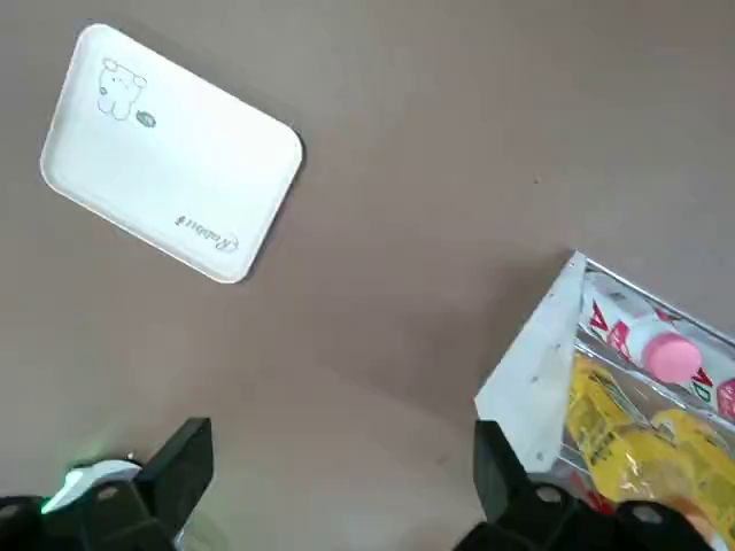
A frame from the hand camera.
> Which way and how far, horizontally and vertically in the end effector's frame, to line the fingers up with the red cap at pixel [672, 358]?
right: 0.254 m, down: 0.039 m
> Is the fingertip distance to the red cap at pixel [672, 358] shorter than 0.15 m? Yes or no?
no
